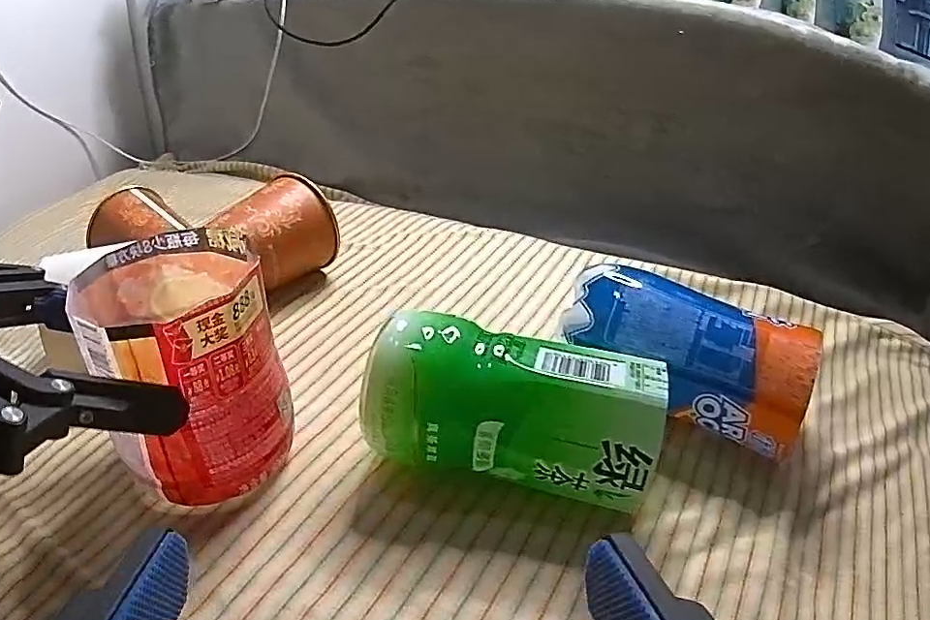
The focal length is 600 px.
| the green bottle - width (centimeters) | 5.5 |
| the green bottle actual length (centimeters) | 11.4 |
